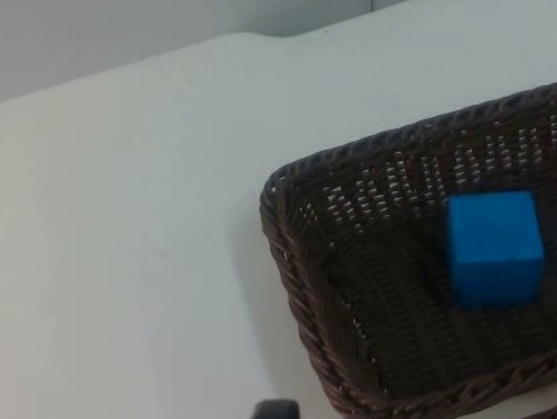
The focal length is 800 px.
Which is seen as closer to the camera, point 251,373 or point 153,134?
point 251,373

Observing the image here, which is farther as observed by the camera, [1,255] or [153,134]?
[153,134]

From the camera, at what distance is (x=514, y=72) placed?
0.64 meters

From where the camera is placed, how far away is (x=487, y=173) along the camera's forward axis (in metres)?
0.54

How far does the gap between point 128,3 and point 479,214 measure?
1.126 feet

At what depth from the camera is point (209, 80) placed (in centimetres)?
67.3

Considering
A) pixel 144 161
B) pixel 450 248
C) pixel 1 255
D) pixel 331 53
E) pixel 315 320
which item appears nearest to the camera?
pixel 315 320

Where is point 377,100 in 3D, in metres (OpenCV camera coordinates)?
(0.078, -0.087, 0.636)

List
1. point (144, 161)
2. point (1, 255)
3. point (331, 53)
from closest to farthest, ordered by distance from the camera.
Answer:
1. point (1, 255)
2. point (144, 161)
3. point (331, 53)

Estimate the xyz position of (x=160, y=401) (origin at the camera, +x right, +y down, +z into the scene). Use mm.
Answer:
(-73, 118, 497)

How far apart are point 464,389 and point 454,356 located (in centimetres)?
7.0

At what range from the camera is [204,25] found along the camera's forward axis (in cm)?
69.4

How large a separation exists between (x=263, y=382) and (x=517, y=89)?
31.0cm

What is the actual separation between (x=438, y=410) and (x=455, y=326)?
96 millimetres

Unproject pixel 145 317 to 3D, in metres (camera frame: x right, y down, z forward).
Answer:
(-0.088, 0.072, 0.537)

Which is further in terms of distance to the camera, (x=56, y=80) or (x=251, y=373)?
(x=56, y=80)

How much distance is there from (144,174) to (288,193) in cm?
15.8

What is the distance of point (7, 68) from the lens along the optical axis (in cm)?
66.3

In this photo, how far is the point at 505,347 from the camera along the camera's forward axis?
1.558 feet

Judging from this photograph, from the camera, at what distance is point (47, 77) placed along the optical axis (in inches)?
26.82

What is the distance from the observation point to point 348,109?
633 mm

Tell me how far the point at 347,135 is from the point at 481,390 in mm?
266

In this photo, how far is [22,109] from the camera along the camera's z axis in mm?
678
